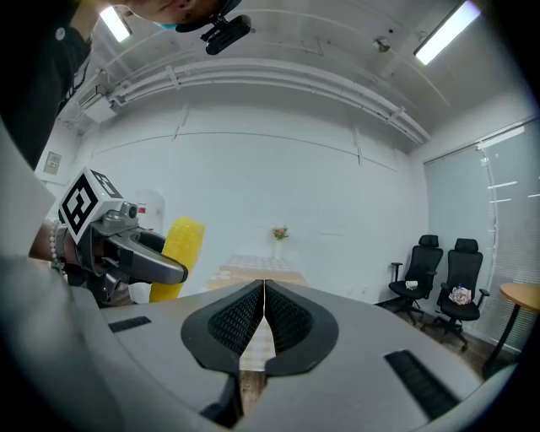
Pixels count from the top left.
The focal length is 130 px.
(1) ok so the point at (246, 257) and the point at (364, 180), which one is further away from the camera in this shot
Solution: Probably the point at (364, 180).
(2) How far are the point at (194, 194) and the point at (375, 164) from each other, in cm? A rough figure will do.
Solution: About 241 centimetres apart.
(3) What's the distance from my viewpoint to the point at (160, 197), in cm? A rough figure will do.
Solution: It's 118 centimetres away.
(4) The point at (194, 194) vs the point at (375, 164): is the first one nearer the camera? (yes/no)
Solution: Yes.
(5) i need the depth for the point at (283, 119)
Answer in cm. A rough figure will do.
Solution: Maybe 139 centimetres.
